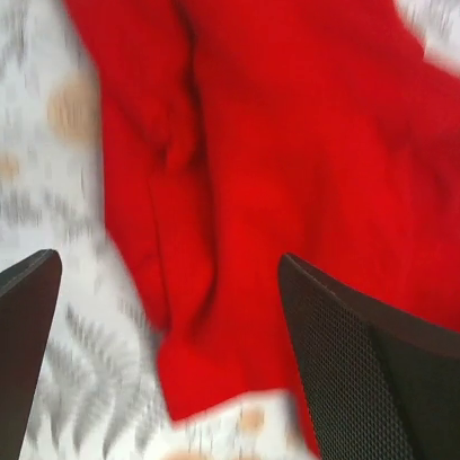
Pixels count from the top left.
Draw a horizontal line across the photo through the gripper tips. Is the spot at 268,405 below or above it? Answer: below
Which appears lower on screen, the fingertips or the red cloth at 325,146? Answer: the fingertips
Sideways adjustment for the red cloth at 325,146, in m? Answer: right by 0.075m
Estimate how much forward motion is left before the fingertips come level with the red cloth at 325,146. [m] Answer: 0.076m
